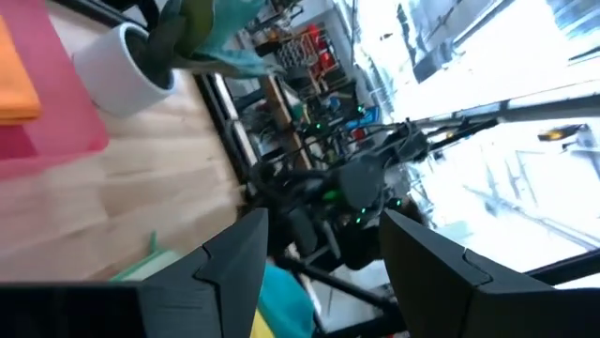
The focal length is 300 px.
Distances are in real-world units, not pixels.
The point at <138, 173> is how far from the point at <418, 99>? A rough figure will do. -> Roughly 5190 millimeters
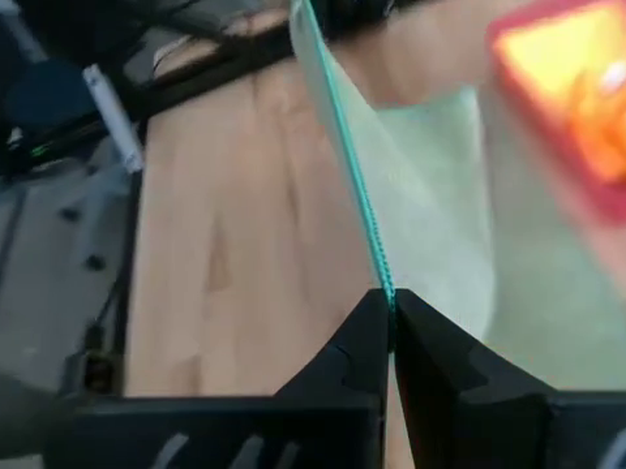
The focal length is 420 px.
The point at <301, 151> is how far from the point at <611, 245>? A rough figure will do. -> Roughly 356 millimeters
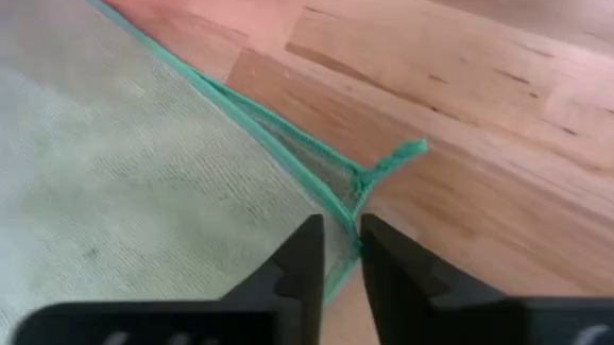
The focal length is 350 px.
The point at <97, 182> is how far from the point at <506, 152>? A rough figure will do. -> Roughly 207 millimeters
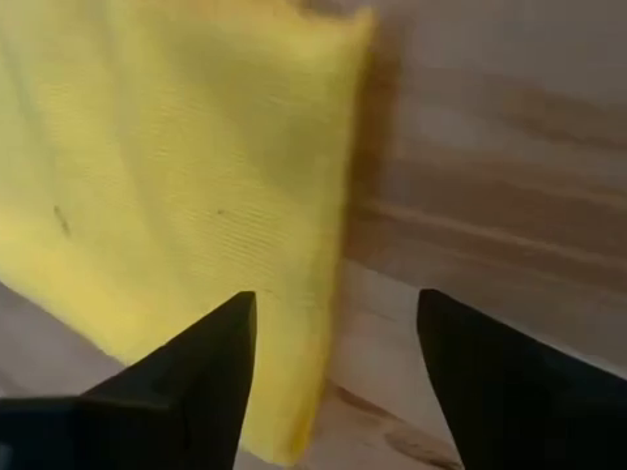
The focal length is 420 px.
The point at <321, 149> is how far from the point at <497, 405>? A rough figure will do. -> Roughly 74 millimeters
